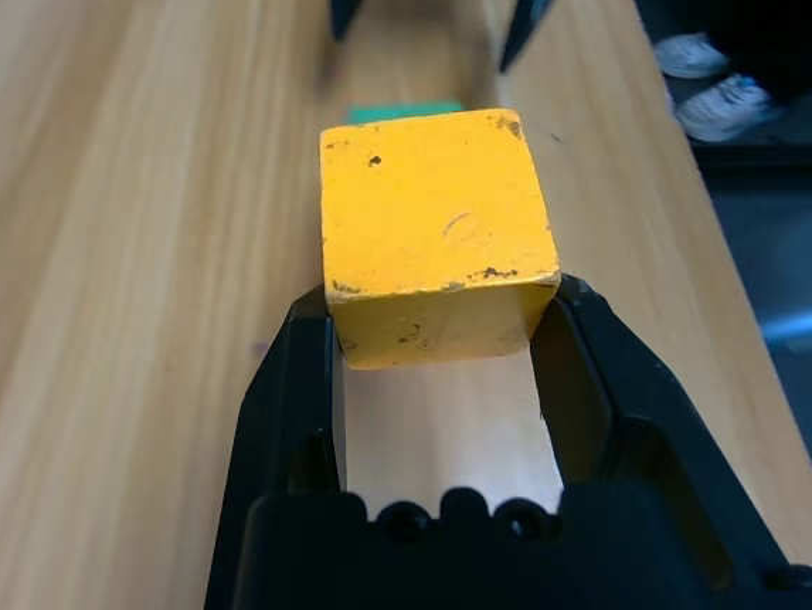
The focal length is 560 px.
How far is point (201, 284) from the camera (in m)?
0.245
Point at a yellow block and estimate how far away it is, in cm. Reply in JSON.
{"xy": [441, 270], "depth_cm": 10.1}
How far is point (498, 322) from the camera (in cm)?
11.3
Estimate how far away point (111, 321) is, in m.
0.236
